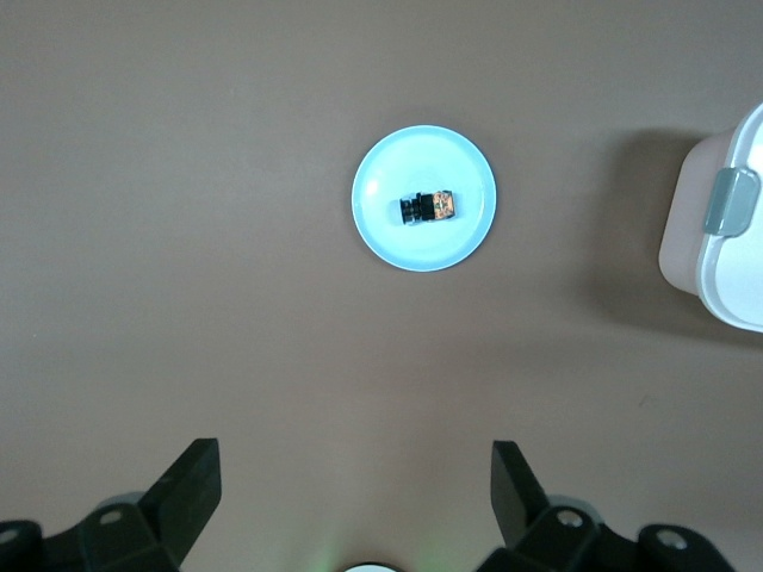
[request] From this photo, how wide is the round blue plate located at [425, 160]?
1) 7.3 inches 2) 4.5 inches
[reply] 1
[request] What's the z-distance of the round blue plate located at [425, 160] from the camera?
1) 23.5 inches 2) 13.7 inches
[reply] 1
